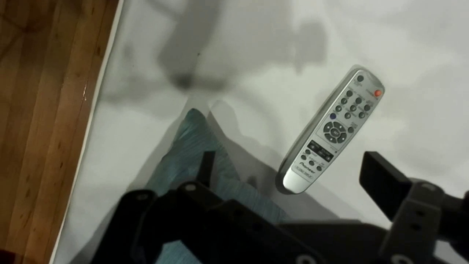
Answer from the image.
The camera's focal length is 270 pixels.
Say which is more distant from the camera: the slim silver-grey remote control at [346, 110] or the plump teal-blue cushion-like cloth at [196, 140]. Farther: the slim silver-grey remote control
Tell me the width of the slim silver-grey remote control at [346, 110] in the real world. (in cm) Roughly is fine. About 5 centimeters, judging by the image.
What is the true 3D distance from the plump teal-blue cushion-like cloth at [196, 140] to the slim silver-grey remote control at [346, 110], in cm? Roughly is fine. ~17 centimeters
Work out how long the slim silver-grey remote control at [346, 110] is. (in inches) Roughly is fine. 6 inches, roughly.
